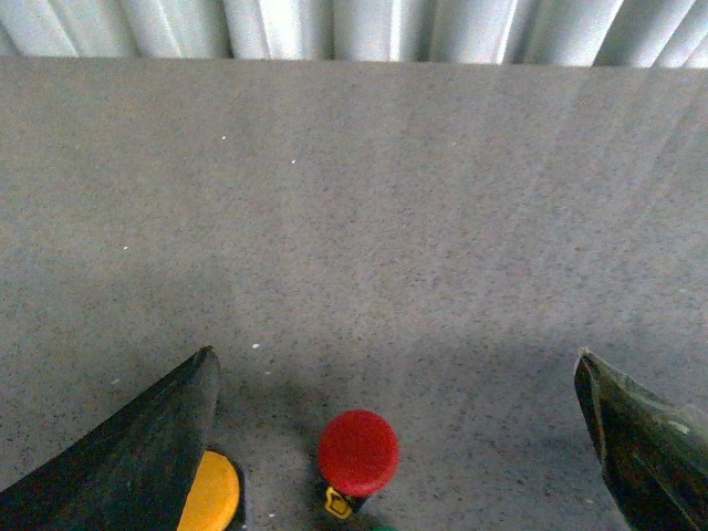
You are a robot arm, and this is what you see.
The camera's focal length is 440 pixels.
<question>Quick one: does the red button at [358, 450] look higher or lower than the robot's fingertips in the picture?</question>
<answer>In the picture, the red button at [358, 450] appears lower than the robot's fingertips.</answer>
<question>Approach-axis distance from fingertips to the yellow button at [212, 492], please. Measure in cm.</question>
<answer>The gripper's remaining advance to be level with the yellow button at [212, 492] is 4.0 centimetres.</answer>
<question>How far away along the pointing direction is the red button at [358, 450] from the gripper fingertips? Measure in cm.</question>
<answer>The along-axis distance from the fingertips to the red button at [358, 450] works out to 5.4 centimetres.</answer>
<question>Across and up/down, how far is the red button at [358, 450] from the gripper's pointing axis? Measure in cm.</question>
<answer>The alignment correction needed for the red button at [358, 450] in the gripper's frame is 0.6 centimetres left and 9.9 centimetres down.</answer>
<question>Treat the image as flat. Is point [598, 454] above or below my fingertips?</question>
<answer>In the image, point [598, 454] is below the fingertips.</answer>
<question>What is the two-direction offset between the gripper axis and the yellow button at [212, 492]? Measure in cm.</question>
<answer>The alignment correction needed for the yellow button at [212, 492] in the gripper frame is 7.0 centimetres left and 10.9 centimetres down.</answer>
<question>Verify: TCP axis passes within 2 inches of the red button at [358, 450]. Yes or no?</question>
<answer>no</answer>
